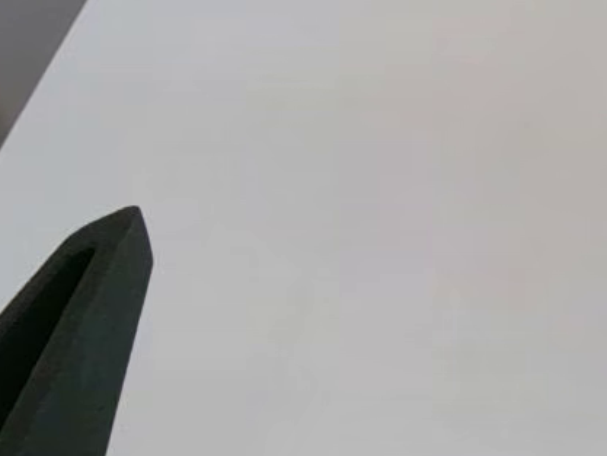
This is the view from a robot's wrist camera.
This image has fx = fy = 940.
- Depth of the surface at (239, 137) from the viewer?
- approx. 406 millimeters
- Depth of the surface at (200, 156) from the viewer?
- approx. 401 millimeters
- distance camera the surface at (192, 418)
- approx. 325 millimeters
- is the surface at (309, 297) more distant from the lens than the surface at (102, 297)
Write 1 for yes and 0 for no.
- 1
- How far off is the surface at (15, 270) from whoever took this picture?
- approx. 376 millimeters
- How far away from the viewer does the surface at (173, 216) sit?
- approx. 383 millimeters
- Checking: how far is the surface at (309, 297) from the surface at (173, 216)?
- approx. 69 millimeters
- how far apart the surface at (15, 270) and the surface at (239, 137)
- approx. 103 millimeters
